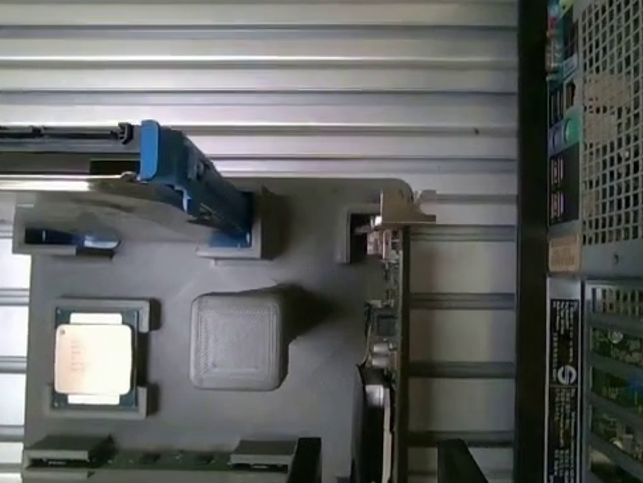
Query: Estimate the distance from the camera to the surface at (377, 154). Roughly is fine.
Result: 31 centimetres
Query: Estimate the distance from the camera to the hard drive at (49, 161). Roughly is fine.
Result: 15 centimetres
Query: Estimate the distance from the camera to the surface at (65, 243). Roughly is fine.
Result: 28 centimetres
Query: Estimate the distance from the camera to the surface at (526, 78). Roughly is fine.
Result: 29 centimetres
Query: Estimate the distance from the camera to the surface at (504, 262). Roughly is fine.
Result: 29 centimetres
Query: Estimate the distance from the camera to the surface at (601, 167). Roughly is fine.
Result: 22 centimetres
